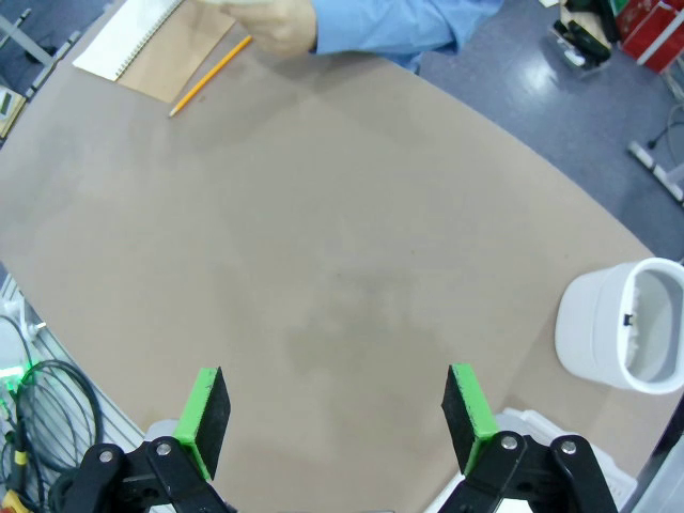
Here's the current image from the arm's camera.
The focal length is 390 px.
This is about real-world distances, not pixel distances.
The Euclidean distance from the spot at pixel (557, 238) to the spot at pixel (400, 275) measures 210 mm.
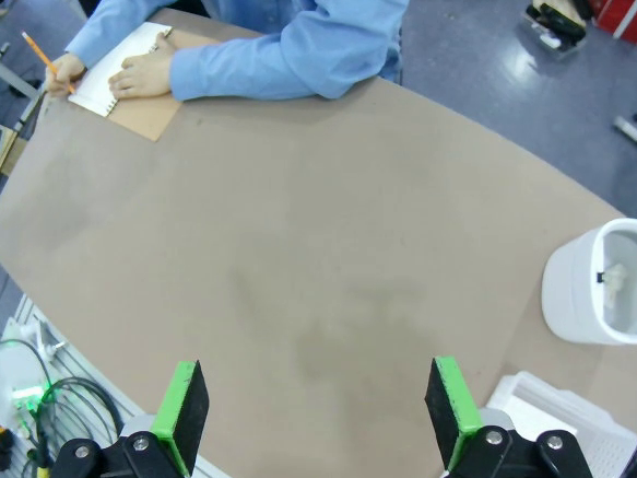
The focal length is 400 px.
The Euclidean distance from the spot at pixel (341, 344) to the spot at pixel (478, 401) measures 192 mm.
